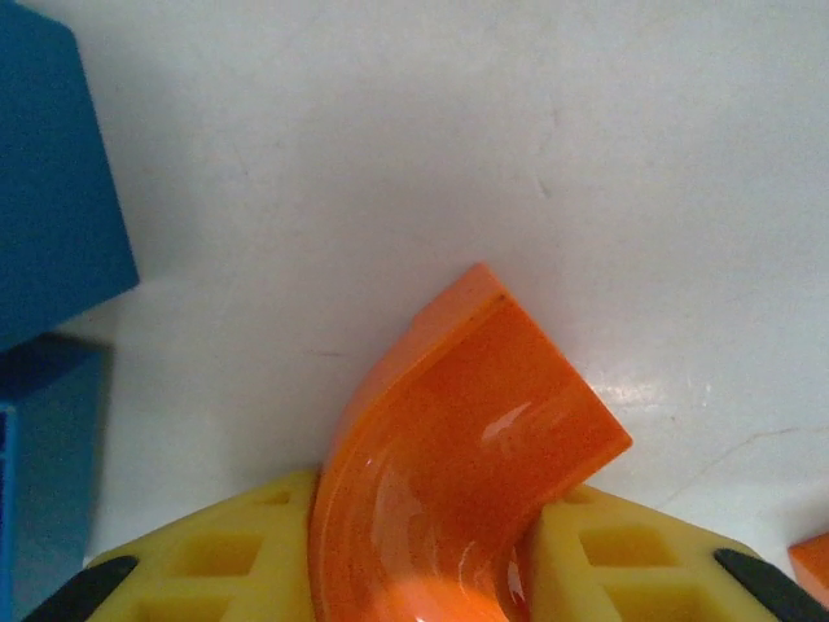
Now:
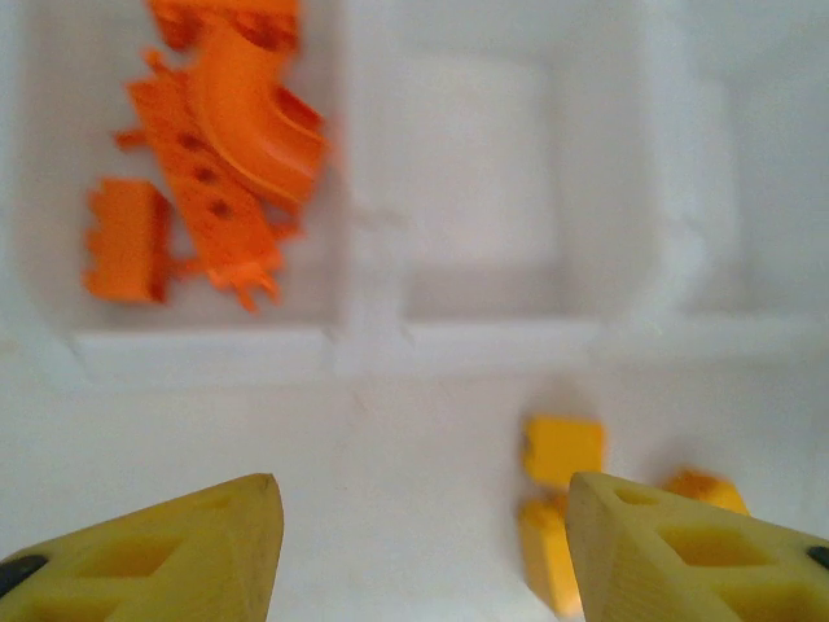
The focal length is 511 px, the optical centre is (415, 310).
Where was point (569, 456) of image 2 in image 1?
out of view
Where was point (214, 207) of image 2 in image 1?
out of view
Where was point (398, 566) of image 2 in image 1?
out of view
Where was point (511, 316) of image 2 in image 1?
out of view
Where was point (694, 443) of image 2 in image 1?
out of view
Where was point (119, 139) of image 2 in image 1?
out of view
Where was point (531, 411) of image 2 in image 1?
out of view
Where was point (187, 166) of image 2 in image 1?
out of view
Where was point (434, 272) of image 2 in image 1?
out of view
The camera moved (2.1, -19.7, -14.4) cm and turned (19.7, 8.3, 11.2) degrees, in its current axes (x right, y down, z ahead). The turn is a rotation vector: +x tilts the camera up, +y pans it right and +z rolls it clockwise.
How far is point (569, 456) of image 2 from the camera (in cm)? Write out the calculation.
Match in image 1: out of view, so can't triangulate
Depth ≈ 23.9 cm
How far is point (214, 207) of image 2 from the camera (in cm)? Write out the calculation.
Match in image 1: out of view, so can't triangulate
Depth ≈ 21.6 cm
